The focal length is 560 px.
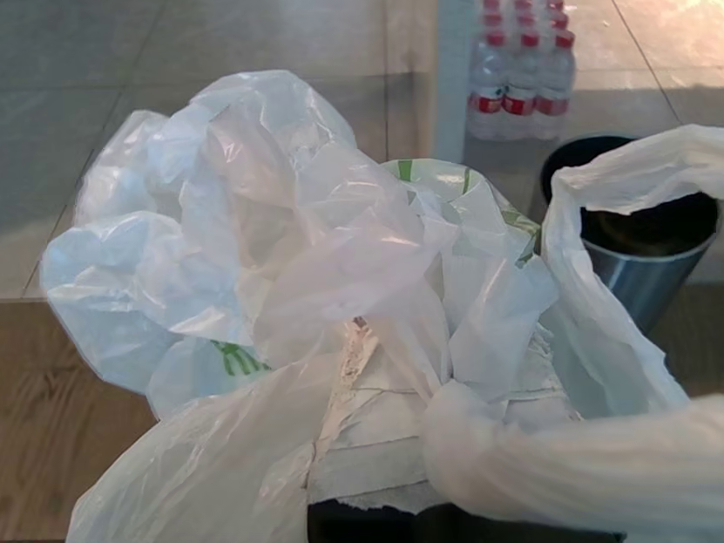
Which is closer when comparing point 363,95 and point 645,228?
point 645,228

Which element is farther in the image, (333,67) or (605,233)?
(333,67)

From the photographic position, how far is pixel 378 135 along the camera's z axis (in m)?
1.18

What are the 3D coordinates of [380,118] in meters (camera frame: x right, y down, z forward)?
(0.040, -0.332, 1.219)

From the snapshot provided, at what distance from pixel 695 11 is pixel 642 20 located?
16.1 cm

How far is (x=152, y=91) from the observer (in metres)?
1.32

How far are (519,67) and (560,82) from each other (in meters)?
0.09

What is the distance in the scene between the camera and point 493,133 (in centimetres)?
113.3

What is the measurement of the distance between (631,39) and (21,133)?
144.7 cm

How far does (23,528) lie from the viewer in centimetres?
72.9

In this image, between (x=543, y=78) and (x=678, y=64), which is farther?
(x=678, y=64)

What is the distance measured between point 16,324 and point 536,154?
3.225 feet

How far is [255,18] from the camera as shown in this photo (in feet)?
4.97

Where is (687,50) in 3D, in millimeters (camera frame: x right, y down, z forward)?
(796, -541, 1332)

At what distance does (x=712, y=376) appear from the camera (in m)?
0.80

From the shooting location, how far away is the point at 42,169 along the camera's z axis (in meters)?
1.17

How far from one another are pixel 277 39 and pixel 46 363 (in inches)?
37.99

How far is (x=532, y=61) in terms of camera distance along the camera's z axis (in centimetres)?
101.7

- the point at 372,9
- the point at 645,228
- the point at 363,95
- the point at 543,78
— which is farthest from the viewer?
the point at 372,9

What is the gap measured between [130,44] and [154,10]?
0.18m

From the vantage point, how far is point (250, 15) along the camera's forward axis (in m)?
1.53

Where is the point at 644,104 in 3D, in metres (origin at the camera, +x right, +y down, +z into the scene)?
(0.619, -0.367, 1.203)

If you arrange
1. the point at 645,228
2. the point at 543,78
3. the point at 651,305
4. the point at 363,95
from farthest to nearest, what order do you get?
the point at 363,95, the point at 543,78, the point at 645,228, the point at 651,305
